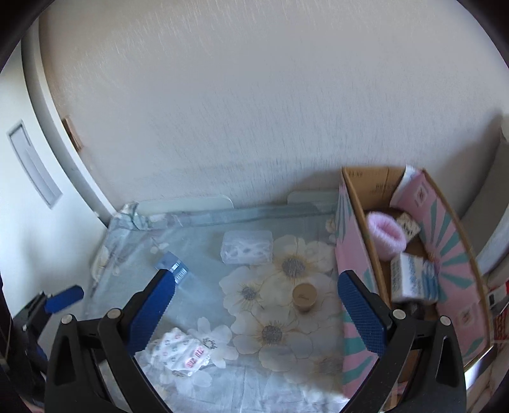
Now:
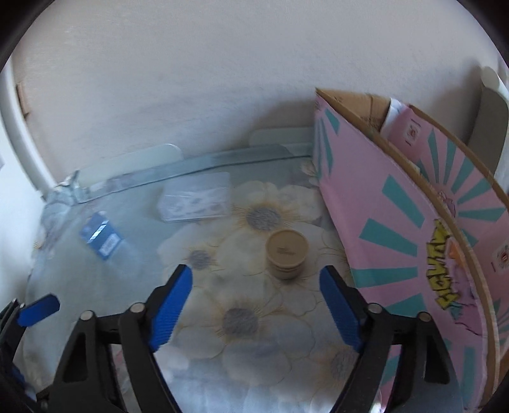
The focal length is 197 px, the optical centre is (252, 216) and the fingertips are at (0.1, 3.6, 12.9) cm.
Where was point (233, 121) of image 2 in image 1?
[276, 184]
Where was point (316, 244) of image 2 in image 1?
[324, 290]
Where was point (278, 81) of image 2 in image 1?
[313, 155]
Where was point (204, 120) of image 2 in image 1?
[252, 181]
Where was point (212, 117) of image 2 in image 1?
[259, 179]
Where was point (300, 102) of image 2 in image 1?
[330, 171]
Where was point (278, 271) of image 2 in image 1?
[298, 307]
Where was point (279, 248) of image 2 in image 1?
[299, 294]
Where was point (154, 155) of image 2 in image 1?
[210, 202]
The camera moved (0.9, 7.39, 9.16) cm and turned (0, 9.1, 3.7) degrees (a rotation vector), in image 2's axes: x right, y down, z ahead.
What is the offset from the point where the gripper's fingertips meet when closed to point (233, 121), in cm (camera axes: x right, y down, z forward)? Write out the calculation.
In image 1: (276, 184)
Lens distortion: too large to triangulate
Estimated depth ≈ 24.4 cm
Right of the camera ≈ -2.6 cm
Down from the camera ≈ -12.9 cm
From the fingertips = (right, down, depth) − fingertips = (-2.6, -12.9, 24.4) − (0.1, 3.6, 12.9) = (-2.7, -16.5, 11.5) cm
Between the fingers? no
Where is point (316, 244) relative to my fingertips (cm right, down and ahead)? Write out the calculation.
In image 1: (324, 290)
Lens distortion: too large to triangulate
Estimated depth ≈ 18.0 cm
Right of the camera ≈ 6.1 cm
Down from the camera ≈ 2.7 cm
From the fingertips = (right, down, depth) − fingertips = (6.1, 2.7, 18.0) − (0.1, 3.6, 12.9) = (6.0, -0.9, 5.1) cm
Between the fingers? no
